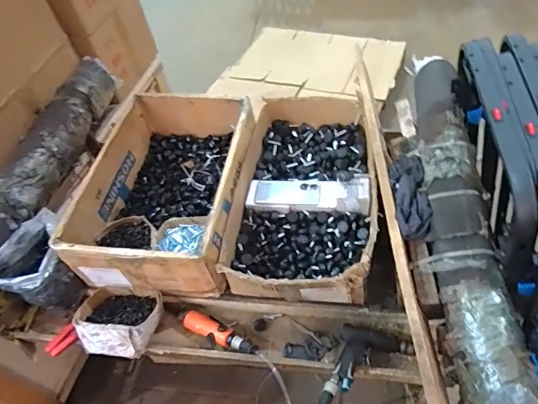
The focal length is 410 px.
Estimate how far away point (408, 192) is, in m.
0.87
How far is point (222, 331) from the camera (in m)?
0.90
